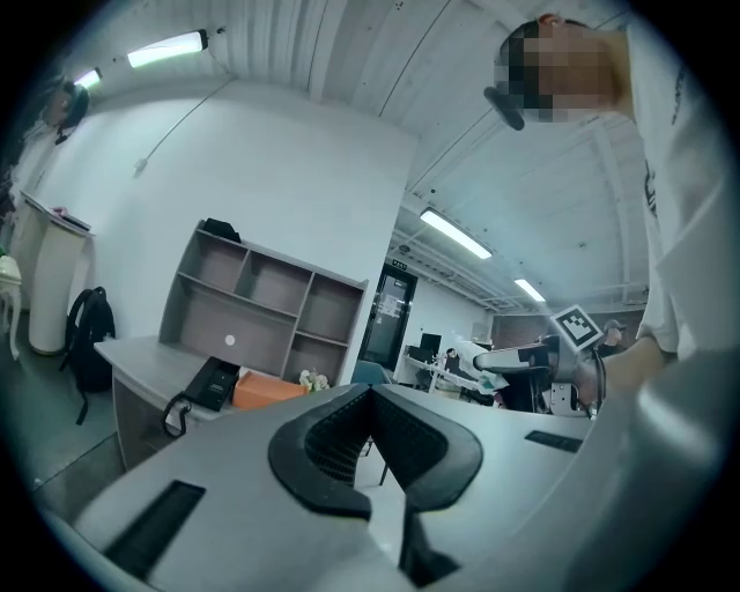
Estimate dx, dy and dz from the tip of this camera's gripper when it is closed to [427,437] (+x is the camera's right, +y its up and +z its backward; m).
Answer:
(0.014, -0.001, 0.056)

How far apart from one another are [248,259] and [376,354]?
3.54 meters

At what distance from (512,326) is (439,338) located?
3097 mm

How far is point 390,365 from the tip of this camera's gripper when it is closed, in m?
4.12

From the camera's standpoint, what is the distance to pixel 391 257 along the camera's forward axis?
3438 mm

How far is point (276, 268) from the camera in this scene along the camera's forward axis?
2.709 ft

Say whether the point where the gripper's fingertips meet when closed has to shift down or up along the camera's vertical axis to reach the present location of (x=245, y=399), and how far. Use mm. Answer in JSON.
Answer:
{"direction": "down", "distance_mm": 284}

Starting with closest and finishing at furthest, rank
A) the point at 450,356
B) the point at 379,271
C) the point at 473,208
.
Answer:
the point at 379,271, the point at 473,208, the point at 450,356

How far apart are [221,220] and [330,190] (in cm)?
64.8

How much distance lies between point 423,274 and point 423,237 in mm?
1221

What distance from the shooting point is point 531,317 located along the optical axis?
12.363ft

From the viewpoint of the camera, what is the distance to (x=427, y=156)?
4.882ft

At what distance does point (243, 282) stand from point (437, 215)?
188.6 centimetres

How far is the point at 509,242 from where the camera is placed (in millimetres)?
2226

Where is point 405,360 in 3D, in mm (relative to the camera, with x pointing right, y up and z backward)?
(827, -1492, -3829)

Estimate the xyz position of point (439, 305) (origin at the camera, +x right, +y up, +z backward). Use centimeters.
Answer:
(184.2, -26.3, -434.5)

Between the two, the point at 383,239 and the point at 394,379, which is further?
the point at 394,379

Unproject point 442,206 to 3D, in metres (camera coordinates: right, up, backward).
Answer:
(0.991, 1.221, -2.111)

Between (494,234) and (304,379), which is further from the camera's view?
(494,234)

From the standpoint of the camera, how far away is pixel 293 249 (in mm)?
854

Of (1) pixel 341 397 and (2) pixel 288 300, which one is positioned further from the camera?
(2) pixel 288 300

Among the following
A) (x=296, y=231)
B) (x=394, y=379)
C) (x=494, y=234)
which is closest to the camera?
(x=296, y=231)

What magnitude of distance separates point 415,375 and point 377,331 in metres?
1.40

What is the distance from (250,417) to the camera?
0.05m

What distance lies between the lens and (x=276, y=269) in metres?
0.83

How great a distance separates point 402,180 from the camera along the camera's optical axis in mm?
1167

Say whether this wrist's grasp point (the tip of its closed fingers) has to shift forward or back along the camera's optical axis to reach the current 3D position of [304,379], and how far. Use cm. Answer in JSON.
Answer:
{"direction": "forward", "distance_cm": 61.6}
